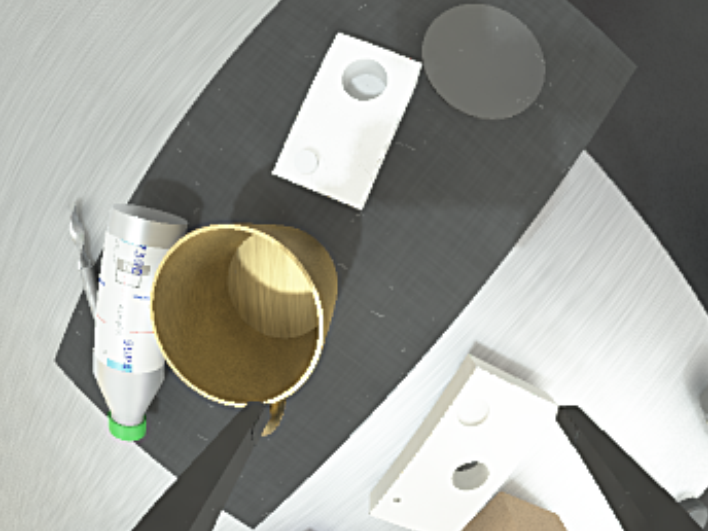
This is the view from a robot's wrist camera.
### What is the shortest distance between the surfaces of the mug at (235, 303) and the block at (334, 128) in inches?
1.0 inches

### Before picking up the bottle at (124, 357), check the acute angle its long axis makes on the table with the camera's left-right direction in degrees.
74 deg

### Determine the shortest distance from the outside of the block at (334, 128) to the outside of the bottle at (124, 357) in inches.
2.7 inches

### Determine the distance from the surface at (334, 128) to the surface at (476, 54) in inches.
4.4 inches

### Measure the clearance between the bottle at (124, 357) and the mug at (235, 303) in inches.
1.0 inches

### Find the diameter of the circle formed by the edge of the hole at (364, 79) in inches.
1.0 inches

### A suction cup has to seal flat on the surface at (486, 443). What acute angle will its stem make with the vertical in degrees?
0 deg

